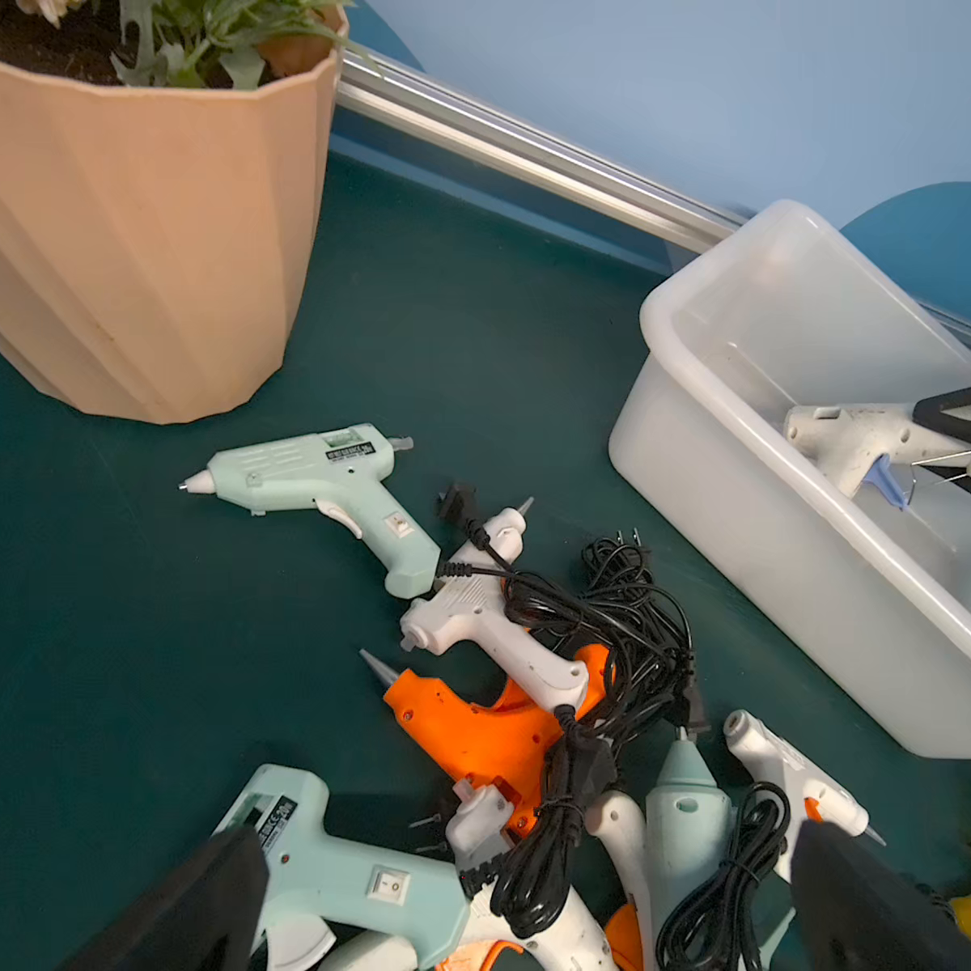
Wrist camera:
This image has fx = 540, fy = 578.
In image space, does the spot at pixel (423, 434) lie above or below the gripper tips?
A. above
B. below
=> A
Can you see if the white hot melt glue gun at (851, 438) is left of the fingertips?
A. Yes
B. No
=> B
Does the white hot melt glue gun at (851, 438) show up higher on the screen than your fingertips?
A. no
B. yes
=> B
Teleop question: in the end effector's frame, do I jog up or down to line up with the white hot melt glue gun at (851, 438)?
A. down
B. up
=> A
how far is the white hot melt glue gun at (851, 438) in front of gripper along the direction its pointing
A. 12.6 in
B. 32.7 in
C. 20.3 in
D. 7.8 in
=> A
